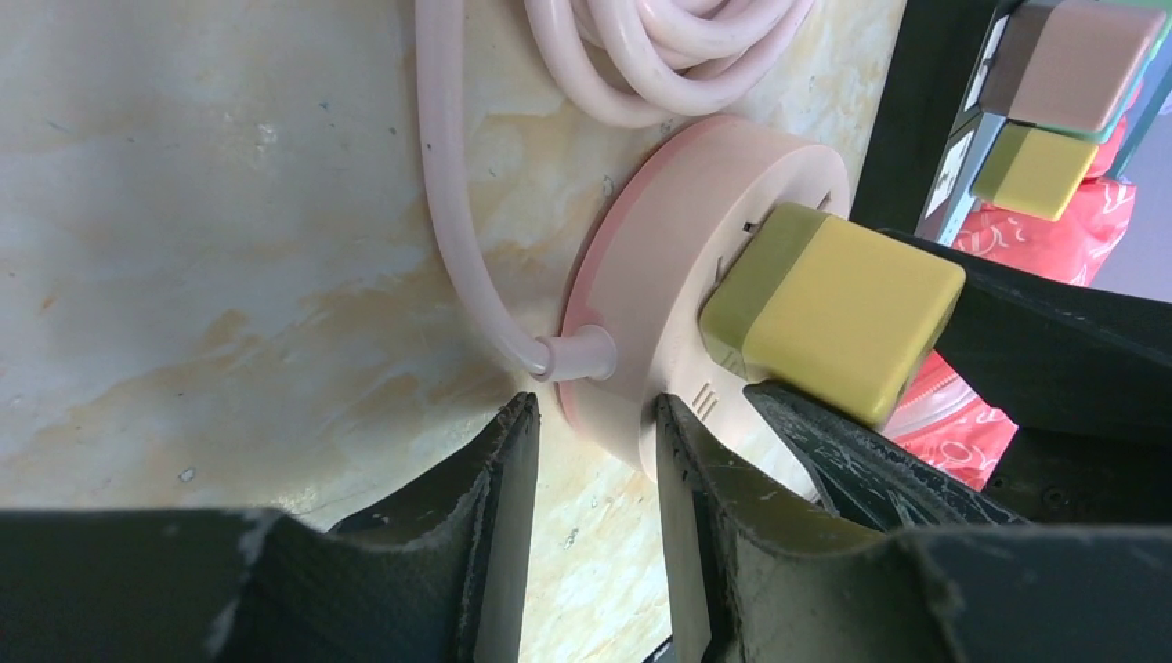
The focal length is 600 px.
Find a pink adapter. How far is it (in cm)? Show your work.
Position in the image: (730, 169)
Opposite edges: (626, 462), (758, 126)
Size in the image = sqrt((758 - 626)**2 + (462 - 126)**2) = 361 px
Real size ~ 9.2 cm
Distance = focal length * real size / size in the image = 600 * 9.2 / 361 = 15.3 cm
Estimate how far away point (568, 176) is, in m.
0.132
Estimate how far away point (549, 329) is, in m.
0.150
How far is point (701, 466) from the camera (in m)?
0.097
